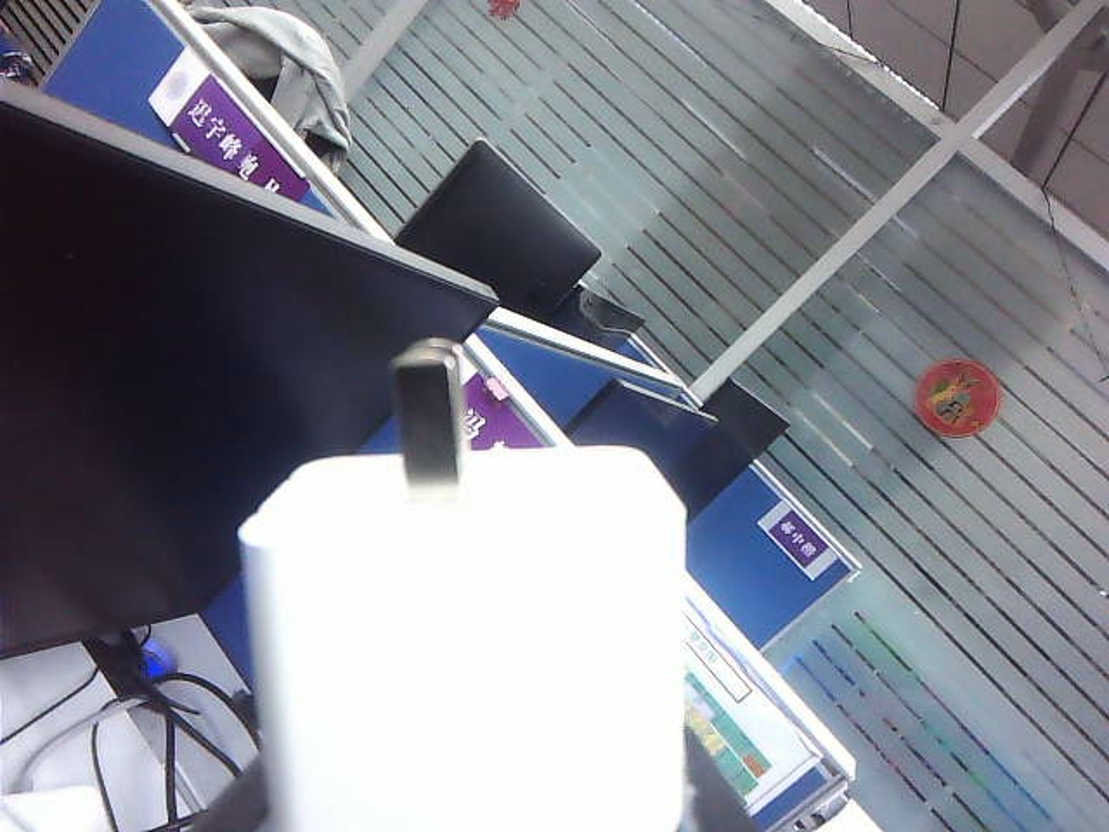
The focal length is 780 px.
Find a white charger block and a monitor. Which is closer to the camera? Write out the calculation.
White charger block: at (468, 657), depth: about 7.8 cm
Monitor: at (482, 224), depth: about 120.7 cm
Depths: 7.8 < 120.7
Answer: white charger block
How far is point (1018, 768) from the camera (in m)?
1.429
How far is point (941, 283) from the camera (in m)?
1.603
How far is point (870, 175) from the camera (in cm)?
168.3
